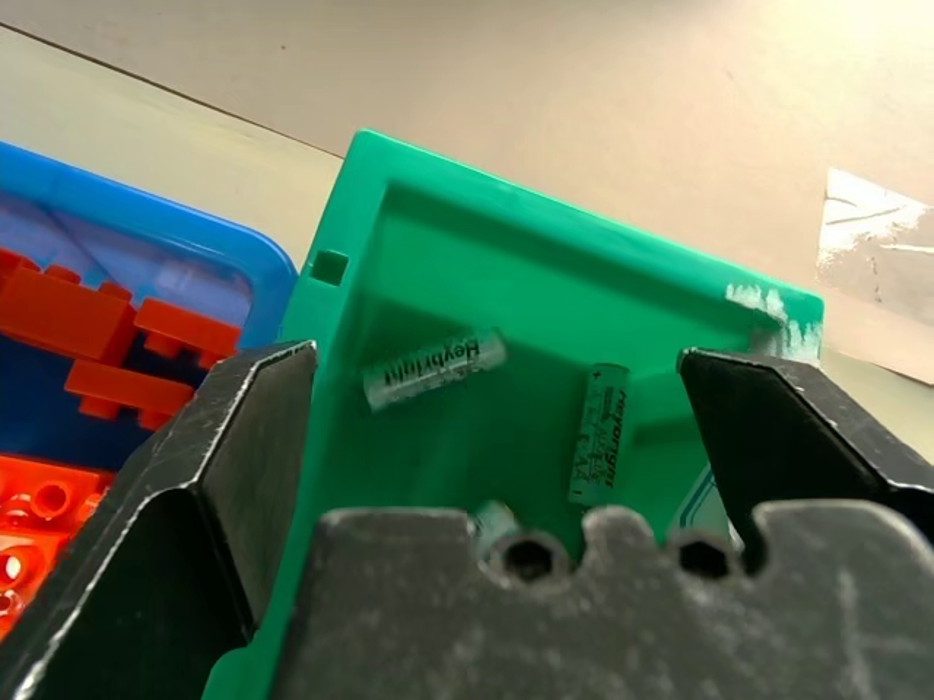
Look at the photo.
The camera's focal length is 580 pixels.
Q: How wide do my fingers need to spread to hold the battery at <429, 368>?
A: It measures about 1.4 centimetres.
